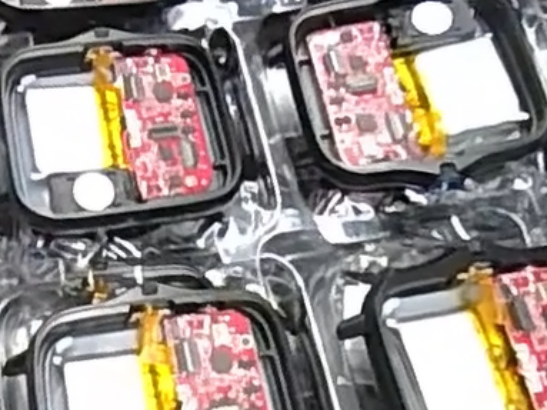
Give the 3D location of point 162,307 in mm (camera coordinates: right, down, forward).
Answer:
(-19, 18, 153)

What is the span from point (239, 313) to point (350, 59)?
5.4 cm

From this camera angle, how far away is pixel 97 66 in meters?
0.171

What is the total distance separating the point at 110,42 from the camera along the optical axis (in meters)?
0.170

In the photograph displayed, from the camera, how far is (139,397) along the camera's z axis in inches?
5.84

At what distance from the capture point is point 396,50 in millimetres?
178

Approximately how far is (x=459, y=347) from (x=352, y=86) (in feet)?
0.168

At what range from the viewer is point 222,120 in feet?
0.575

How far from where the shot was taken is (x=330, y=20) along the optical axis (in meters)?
0.177

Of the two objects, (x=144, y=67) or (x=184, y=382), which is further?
(x=144, y=67)

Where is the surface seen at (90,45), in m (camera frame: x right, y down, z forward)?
(-0.036, -0.031, 0.169)

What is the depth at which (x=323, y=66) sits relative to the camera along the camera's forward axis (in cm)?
17.5

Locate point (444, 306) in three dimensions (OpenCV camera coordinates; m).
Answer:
(0.028, 0.017, 0.160)

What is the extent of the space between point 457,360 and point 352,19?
0.221 feet

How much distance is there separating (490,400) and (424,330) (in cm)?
1.4

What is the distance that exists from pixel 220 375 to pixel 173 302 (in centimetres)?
1.4

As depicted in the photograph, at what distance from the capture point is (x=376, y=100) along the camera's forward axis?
172mm

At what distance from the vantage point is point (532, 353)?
6.19 inches
